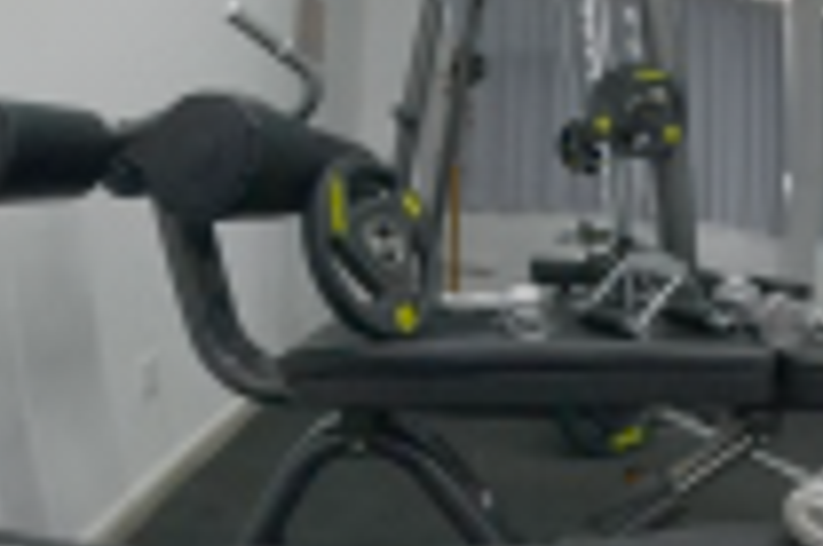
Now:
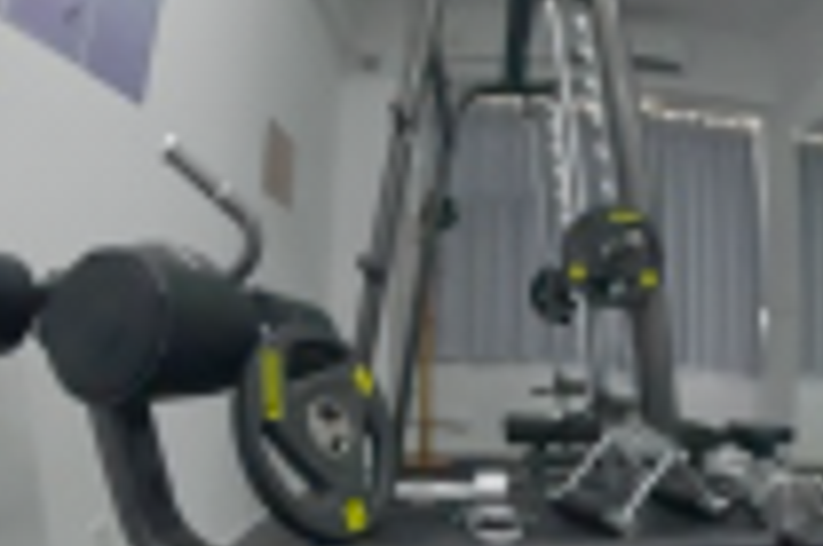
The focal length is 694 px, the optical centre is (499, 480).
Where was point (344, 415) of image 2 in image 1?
[396, 232]
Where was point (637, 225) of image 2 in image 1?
[661, 83]
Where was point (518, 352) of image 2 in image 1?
[543, 201]
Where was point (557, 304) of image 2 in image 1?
[583, 154]
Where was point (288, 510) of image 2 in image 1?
[350, 309]
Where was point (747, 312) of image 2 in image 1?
[771, 175]
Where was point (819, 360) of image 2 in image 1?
out of view
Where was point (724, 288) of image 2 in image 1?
[749, 150]
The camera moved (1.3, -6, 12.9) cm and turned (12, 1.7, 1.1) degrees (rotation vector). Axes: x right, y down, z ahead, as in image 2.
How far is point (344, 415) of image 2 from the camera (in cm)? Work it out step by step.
In image 1: (396, 232)
Lens distortion: too large to triangulate
Depth ~ 81.5 cm
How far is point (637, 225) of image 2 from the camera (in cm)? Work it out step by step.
In image 1: (661, 83)
Lens distortion: too large to triangulate
Depth ~ 193.2 cm
